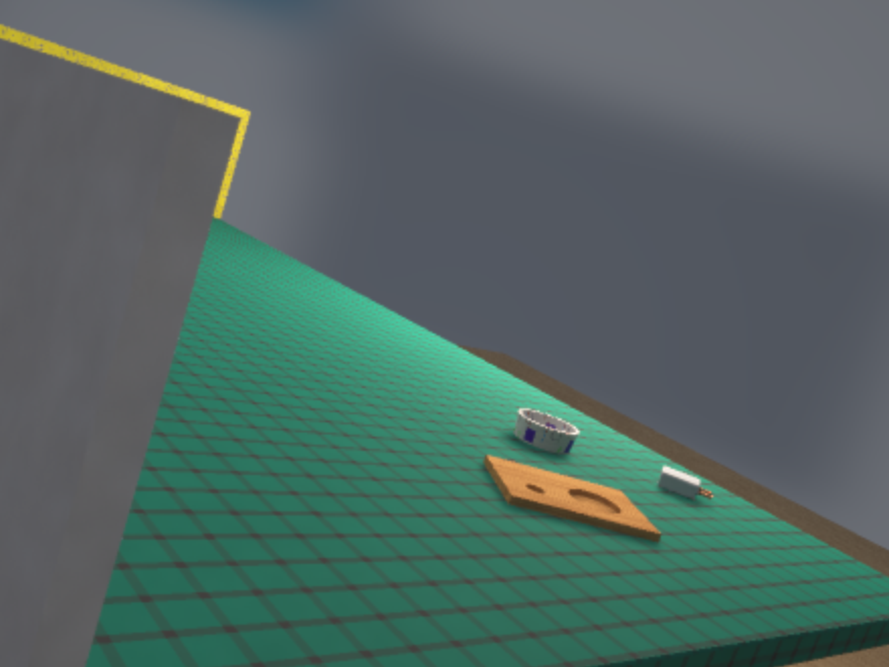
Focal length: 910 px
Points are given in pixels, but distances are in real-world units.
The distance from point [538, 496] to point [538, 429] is 21.7cm.
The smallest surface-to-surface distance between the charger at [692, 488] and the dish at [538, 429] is 10.5cm.
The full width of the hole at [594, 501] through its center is 5.4cm.
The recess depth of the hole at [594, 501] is 0.6cm.
